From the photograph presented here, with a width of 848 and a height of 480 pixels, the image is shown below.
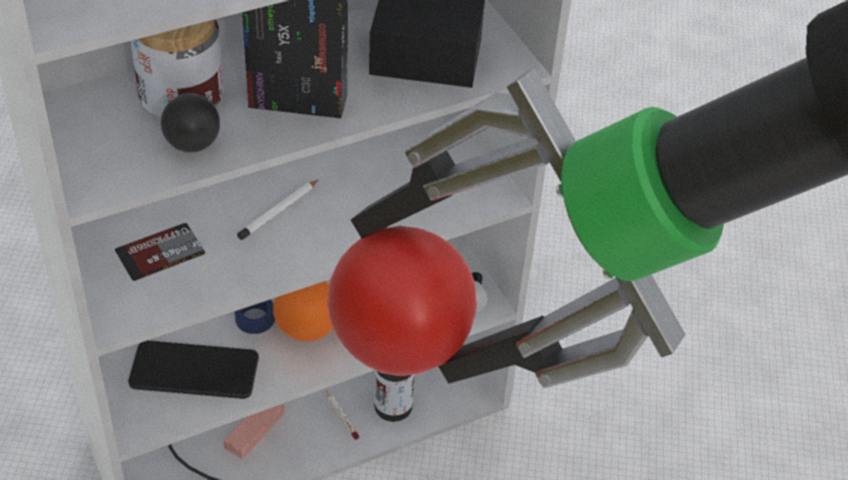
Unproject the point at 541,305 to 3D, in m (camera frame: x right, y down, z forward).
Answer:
(0.172, 0.096, 1.985)

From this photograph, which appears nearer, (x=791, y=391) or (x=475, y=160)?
(x=475, y=160)

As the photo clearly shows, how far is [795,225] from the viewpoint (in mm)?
2121

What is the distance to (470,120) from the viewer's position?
496 mm

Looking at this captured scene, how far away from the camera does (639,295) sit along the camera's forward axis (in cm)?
49.5

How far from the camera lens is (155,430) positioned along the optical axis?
156.1 cm

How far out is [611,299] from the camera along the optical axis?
49.8 cm

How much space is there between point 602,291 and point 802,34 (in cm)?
207.8

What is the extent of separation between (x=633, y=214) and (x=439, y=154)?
86 millimetres

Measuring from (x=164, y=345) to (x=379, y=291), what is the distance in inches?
45.46

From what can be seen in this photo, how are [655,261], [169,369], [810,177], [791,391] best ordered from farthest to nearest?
[791,391], [169,369], [655,261], [810,177]

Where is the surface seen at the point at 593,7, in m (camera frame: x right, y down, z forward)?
(0.310, -0.425, 2.481)

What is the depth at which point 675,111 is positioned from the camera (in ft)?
7.523

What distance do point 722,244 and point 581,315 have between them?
162.9cm

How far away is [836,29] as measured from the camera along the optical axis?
1.358 feet

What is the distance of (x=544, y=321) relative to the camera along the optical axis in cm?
52.9

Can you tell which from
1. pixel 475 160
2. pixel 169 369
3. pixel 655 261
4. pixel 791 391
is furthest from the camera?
pixel 791 391

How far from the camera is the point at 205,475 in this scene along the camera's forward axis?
68.63 inches

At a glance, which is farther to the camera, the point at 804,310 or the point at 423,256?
the point at 804,310

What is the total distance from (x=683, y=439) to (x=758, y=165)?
4.745ft

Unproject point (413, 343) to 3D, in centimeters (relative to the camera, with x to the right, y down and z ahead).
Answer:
(-0.4, 4.0, 52.7)

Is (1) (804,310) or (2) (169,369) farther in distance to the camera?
(1) (804,310)

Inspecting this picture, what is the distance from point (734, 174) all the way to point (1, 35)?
0.908 meters
